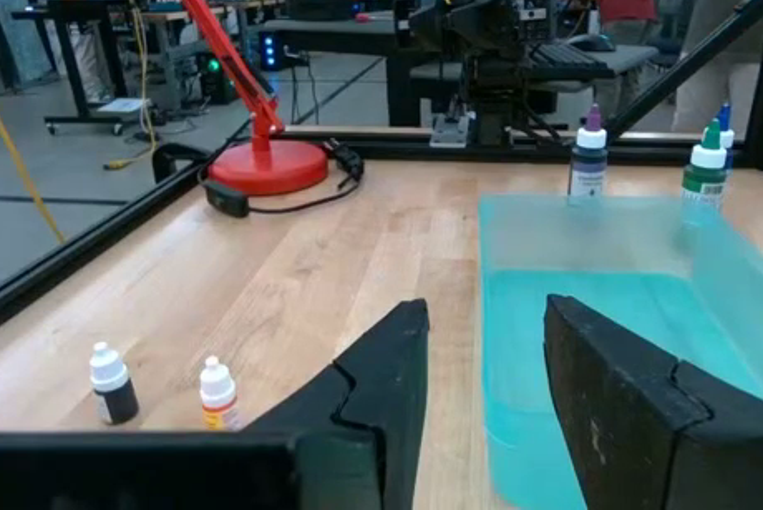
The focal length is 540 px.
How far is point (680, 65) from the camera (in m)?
0.676
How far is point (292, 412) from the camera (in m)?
0.062
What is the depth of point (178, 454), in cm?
3.5
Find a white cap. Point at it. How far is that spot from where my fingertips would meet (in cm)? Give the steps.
Where the fingertips would meet: pixel (482, 310), depth ≈ 11.0 cm
White cap: pixel (216, 379), depth ≈ 27.9 cm
Ahead = object depth - fingertip depth = 27.9 - 11.0 = 16.9 cm
Right of the fingertips ≈ -12.3 cm
Down from the fingertips ≈ 6.6 cm
Distance = sqrt(ahead^2 + right^2 + down^2) = sqrt(16.9^2 + (-12.3)^2 + 6.6^2) = 21.9 cm
